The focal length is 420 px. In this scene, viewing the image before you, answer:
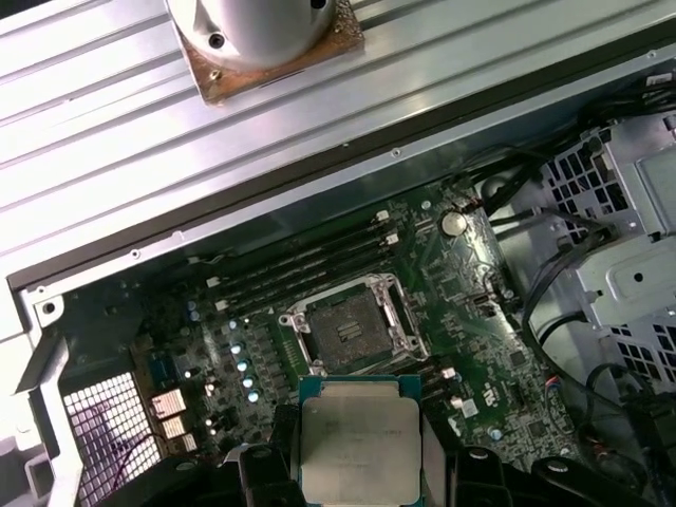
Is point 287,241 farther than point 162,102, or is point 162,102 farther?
point 162,102

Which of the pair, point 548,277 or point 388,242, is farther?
point 388,242

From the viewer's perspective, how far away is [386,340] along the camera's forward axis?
0.344 metres

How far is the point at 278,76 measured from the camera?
0.377m

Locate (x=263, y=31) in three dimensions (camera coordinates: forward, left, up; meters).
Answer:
(0.332, 0.058, 0.181)

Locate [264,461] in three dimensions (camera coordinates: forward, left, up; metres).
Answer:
(0.103, 0.018, -0.050)

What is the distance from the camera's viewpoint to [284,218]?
0.287m

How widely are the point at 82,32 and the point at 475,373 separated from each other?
47.1 cm

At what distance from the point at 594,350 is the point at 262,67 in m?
0.378

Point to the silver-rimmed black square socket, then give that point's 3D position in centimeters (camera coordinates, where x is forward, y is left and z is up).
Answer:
(349, 334), at (34.6, -1.1, -6.3)

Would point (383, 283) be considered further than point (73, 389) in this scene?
Yes

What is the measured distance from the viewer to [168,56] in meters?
0.387

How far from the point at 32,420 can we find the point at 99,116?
0.917 feet

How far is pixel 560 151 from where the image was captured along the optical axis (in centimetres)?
32.7

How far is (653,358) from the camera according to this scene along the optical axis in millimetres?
311

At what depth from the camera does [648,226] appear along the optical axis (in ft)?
0.886

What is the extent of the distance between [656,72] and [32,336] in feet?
1.284

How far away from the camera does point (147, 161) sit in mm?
379
